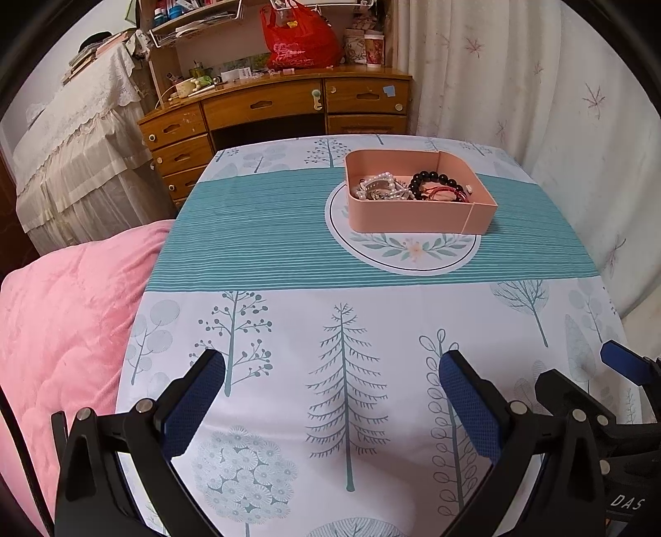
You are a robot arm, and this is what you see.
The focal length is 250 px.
> Tell me if the spot at pixel (263, 234) is nearer to the camera than 20 cm.
no
> From where this photo was taken, how far away is the spot at pixel (296, 64) in centimeters? Number only.
78.4
> What depth would a depth sensor at the camera report for the spot at pixel (220, 121) in centimeters? Number only.
81.9
> How far are the spot at pixel (323, 476) and the spot at pixel (296, 64) from each other in centimeters? Number only.
124.9
